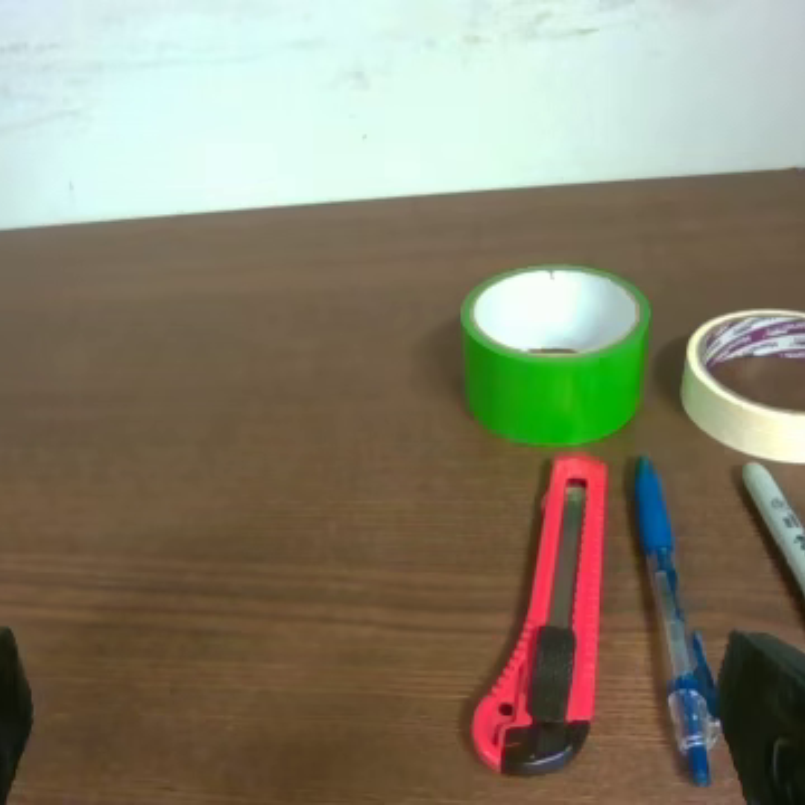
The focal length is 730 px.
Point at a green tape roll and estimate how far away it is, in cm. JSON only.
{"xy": [555, 316], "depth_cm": 39.7}
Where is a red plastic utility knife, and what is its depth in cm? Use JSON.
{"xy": [535, 707], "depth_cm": 24.0}
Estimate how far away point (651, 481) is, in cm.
31.1
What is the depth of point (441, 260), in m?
0.512
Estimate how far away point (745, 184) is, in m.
0.550
